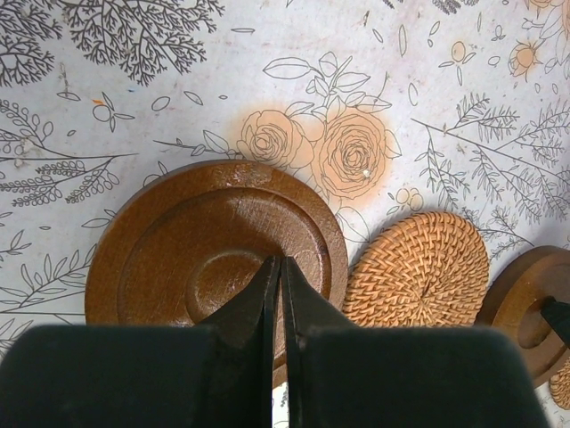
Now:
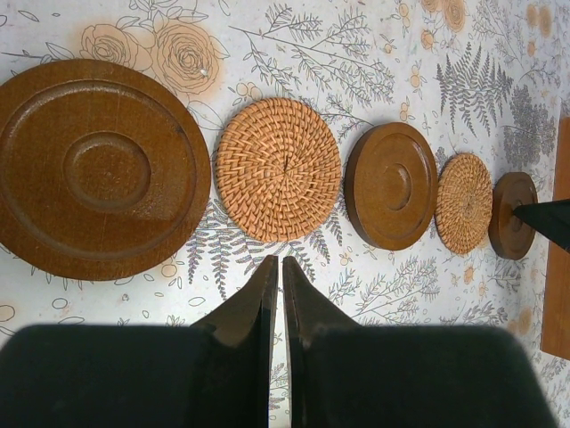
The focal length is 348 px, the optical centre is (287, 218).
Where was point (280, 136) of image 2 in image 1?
[429, 258]
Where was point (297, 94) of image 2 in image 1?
[461, 205]
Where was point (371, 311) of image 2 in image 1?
out of view
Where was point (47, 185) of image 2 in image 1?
[165, 302]
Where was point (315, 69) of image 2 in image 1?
[492, 175]
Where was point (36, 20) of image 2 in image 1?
[199, 104]
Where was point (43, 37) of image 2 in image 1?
[202, 124]
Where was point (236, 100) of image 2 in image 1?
[392, 208]
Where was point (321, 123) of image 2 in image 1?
[480, 245]
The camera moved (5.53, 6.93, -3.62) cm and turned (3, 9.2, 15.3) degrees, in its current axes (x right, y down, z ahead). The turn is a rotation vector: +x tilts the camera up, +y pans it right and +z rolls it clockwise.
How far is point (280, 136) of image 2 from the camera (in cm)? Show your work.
Same point in image 1: (429, 258)
Lens distortion: small
With the camera's turn undone = (429, 258) rotated by (-3, -9.2, -15.3) degrees = (376, 244)
Parallax in y = 244 - 136 = 108 px
Pixels from centre = 244 - 218 = 26 px
Depth = (focal length * move down - pixels from centre * move ahead) / parallax = (348 * 6.93 - 26 * (-3.62)) / 108 = (2411.64 - (-94.12)) / 108 = 2505.76 / 108 = 23.2 cm
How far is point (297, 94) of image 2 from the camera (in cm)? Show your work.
Same point in image 1: (461, 205)
Lens distortion: small
With the camera's turn undone = (461, 205) rotated by (-3, -9.2, -15.3) degrees = (389, 188)
Parallax in y = 188 - 94 = 94 px
Pixels from centre = 188 - 218 = -30 px
Depth = (focal length * move down - pixels from centre * move ahead) / parallax = (348 * 6.93 - (-30) * (-3.62)) / 94 = (2411.64 - 108.6) / 94 = 2303.04 / 94 = 24.5 cm
